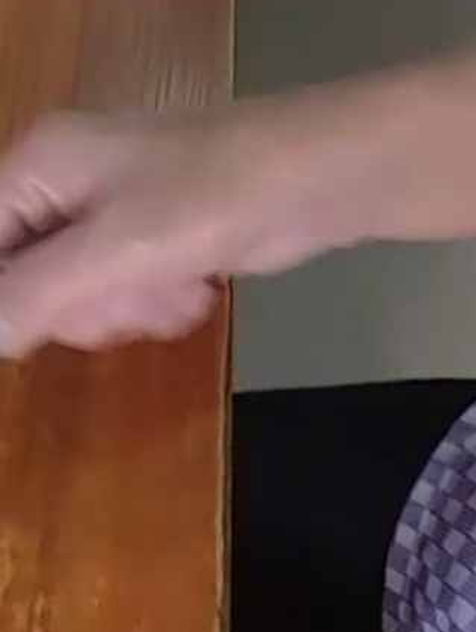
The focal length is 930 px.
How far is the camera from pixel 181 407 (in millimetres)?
312

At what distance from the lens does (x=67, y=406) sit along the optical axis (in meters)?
0.31

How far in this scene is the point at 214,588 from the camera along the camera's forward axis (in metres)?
0.29

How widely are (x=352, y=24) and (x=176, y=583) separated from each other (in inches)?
58.26

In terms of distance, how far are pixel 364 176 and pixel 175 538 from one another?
12.6 centimetres

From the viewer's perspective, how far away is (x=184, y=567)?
0.29 meters

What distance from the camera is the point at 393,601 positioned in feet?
1.42

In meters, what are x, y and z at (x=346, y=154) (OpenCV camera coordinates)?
(0.031, -0.046, 0.263)

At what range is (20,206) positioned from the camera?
10.52 inches

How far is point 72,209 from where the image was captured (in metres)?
0.26

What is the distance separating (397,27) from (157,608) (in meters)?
1.51

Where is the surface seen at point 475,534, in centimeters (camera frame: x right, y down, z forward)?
(9.7, 8.9, 39.4)

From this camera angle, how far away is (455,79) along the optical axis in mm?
276

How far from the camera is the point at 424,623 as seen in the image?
0.41 meters

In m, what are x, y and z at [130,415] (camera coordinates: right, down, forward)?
(-0.035, 0.032, 0.309)

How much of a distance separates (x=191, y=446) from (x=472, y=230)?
11.5 cm
